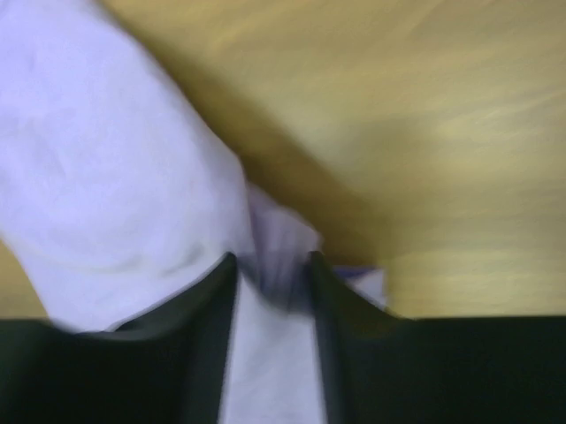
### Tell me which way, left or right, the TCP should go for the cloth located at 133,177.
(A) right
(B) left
(B)

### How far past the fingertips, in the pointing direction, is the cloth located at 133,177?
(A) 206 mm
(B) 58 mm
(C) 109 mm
(C)

